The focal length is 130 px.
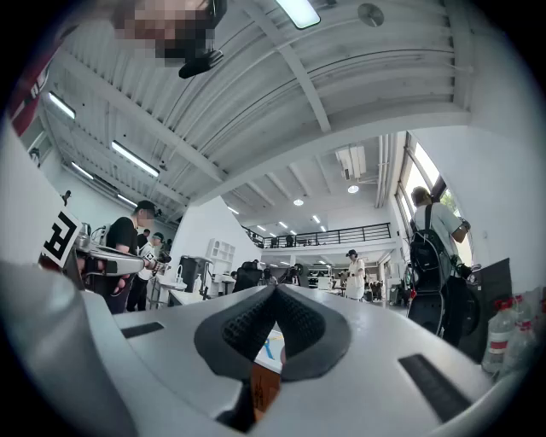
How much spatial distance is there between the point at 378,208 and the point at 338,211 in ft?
7.124

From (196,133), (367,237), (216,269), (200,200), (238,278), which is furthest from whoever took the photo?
(367,237)

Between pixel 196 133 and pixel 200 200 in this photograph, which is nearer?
pixel 196 133

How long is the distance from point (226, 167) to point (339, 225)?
6.335m

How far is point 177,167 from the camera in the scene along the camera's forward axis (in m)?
2.247

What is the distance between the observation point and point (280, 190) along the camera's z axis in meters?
7.868

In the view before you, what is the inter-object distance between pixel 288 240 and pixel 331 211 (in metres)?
3.132

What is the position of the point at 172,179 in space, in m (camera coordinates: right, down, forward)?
(-2.565, -1.010, 2.618)

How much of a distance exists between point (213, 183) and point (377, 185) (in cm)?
708.1

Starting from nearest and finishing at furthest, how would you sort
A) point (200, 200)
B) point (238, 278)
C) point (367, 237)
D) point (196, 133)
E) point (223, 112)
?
point (223, 112)
point (196, 133)
point (238, 278)
point (200, 200)
point (367, 237)

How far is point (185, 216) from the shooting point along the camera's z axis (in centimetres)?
297.3

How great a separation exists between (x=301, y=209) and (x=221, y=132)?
6894 millimetres

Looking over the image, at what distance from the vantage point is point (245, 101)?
3.887ft

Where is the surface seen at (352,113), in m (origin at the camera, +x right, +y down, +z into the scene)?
(0.904, -1.263, 1.137)

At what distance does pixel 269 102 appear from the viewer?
119.8 cm

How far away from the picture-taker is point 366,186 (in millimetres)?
5679

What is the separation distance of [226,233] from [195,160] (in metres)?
3.463

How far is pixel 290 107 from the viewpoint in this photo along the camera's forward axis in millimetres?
1220

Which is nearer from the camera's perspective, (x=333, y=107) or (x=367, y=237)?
(x=333, y=107)

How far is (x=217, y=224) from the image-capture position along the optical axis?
15.050 ft

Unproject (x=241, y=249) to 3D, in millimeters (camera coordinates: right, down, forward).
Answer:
(-1547, 1280, 5470)

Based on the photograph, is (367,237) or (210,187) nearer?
(210,187)

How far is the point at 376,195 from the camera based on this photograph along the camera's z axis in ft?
18.853
